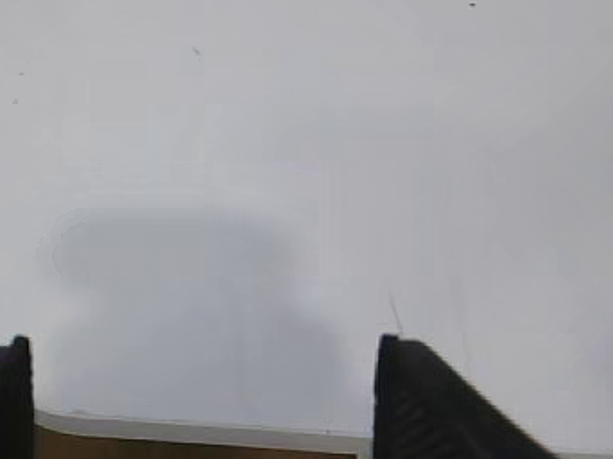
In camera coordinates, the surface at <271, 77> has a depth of 43.4 cm.
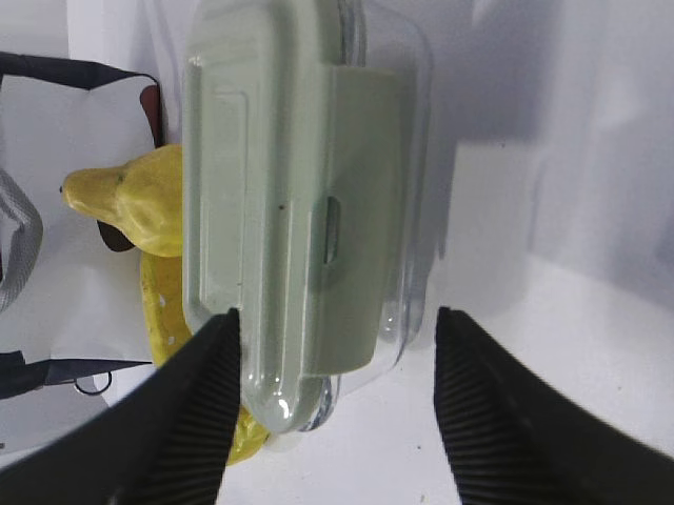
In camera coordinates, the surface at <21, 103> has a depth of 36.3 cm.
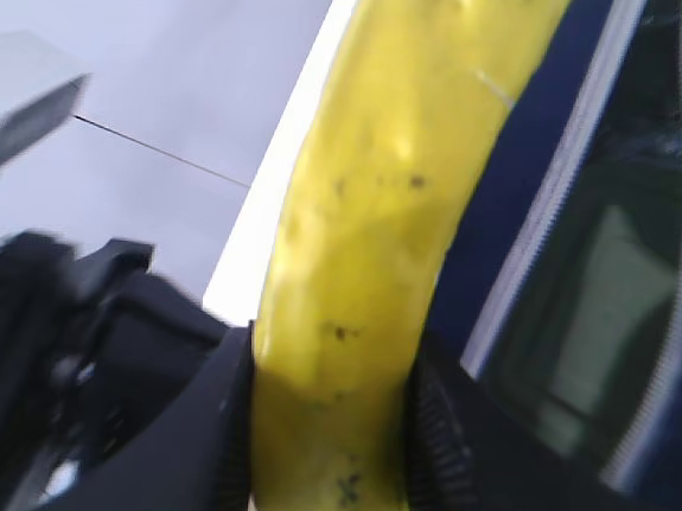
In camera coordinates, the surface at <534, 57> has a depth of 8.4 cm.
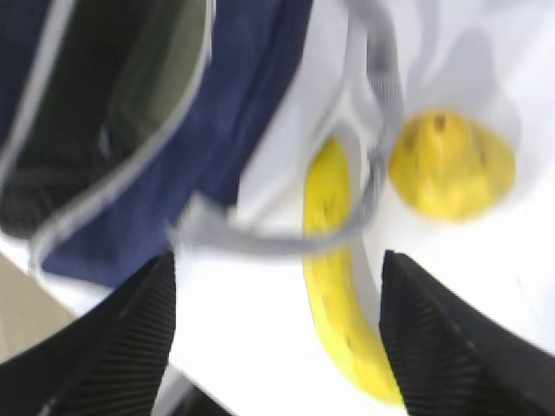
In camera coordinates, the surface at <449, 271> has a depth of 27.7 cm.
